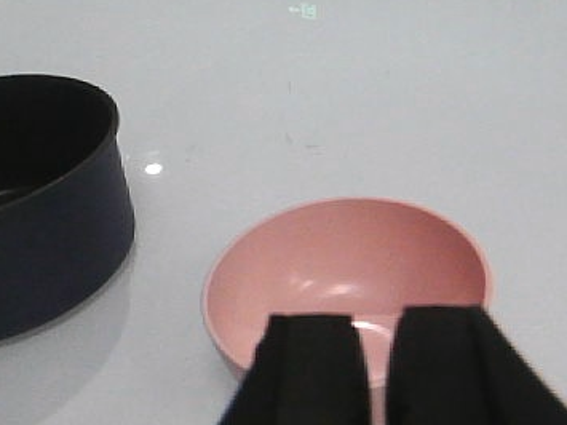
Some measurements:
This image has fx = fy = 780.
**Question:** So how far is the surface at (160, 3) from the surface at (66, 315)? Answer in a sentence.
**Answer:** I'd say 51.1 centimeters.

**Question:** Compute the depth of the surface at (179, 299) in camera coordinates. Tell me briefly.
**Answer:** Somewhere near 46.2 centimeters.

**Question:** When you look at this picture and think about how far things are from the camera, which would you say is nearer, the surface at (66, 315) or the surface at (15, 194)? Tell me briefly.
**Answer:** Looks like the surface at (66, 315).

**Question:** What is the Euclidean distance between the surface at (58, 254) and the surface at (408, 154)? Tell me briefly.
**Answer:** Straight line: 25.3 centimeters.

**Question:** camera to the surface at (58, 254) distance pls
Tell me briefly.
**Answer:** Roughly 43.8 centimeters.

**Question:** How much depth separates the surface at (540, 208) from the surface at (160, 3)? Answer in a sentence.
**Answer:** It's 38.6 centimeters deeper.

